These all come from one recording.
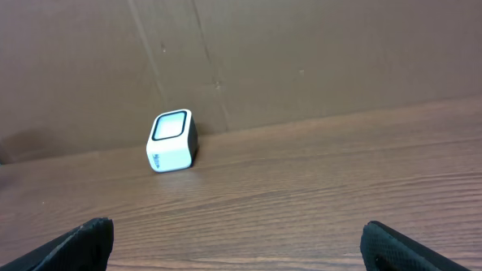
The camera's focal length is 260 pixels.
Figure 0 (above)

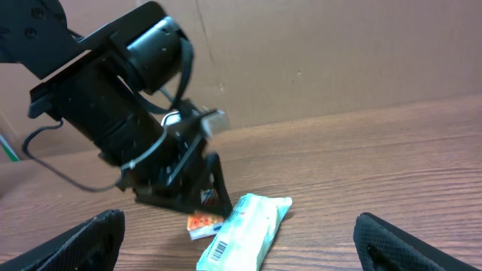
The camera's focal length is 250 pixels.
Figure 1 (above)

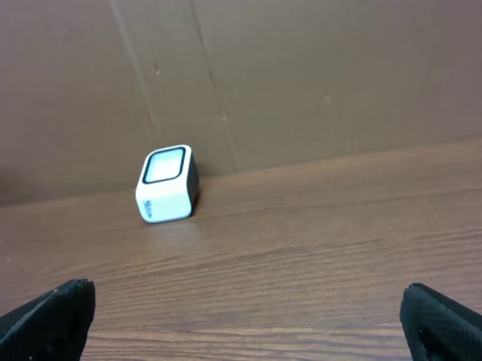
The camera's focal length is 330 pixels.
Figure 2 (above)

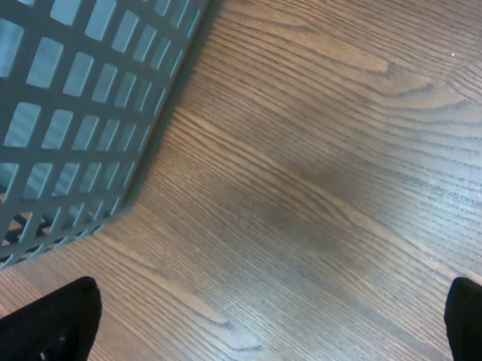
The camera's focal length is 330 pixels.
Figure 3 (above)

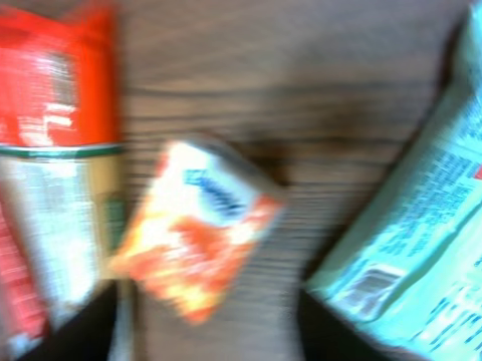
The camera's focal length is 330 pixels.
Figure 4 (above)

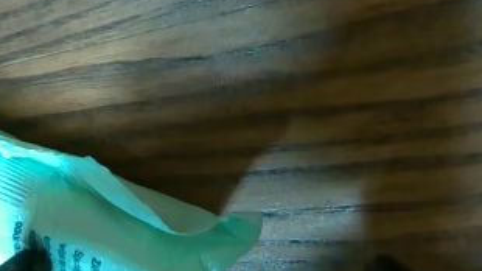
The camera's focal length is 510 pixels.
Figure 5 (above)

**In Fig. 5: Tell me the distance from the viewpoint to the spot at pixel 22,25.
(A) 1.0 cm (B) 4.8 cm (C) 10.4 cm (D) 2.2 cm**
C

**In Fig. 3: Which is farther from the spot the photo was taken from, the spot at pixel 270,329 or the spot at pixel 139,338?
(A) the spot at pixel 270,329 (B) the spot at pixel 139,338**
B

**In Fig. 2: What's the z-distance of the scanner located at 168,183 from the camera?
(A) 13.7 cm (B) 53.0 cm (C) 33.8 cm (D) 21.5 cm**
B

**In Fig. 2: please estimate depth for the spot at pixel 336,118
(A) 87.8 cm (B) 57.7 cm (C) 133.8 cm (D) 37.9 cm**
B

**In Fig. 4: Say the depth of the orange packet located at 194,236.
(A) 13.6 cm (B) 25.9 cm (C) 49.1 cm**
A

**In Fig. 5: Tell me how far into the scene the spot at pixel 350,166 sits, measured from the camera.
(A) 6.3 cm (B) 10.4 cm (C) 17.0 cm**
B

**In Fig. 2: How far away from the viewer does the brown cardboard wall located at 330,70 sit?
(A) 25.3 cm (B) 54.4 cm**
B

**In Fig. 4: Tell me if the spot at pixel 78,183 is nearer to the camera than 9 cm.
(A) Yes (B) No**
B

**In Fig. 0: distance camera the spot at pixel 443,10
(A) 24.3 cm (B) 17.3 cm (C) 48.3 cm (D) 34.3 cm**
C

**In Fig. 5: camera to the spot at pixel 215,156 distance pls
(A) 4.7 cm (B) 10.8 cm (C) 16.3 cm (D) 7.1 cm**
B

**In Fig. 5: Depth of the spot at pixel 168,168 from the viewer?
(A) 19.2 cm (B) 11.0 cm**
B

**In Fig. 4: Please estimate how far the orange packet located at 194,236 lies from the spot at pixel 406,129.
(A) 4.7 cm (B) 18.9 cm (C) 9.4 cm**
C

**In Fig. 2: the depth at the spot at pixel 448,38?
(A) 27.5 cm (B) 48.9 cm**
B

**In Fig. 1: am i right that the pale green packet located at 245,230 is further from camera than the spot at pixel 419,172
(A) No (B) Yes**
A

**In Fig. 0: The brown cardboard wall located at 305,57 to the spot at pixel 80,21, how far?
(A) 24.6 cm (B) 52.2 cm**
B

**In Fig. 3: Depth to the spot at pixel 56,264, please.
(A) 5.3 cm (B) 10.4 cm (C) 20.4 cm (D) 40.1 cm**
D

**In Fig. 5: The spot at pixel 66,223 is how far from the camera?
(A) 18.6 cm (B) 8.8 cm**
B

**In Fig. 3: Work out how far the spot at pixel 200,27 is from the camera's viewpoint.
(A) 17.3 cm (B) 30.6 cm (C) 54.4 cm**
B

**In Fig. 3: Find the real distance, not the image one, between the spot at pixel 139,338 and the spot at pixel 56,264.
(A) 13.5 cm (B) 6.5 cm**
A

